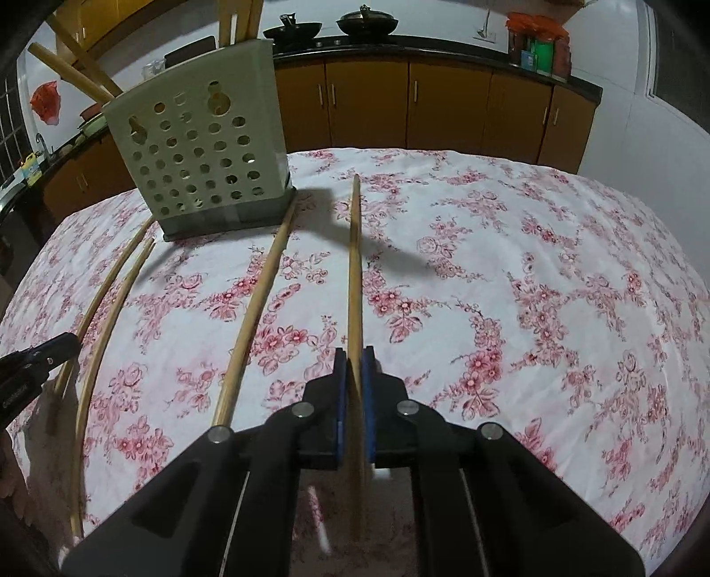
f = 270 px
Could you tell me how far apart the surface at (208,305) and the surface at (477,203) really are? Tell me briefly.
24.0 centimeters
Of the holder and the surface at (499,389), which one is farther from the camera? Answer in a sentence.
The holder is further away.
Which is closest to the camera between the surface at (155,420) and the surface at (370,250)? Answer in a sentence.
The surface at (155,420) is closest.
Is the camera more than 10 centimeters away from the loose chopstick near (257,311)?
Yes.
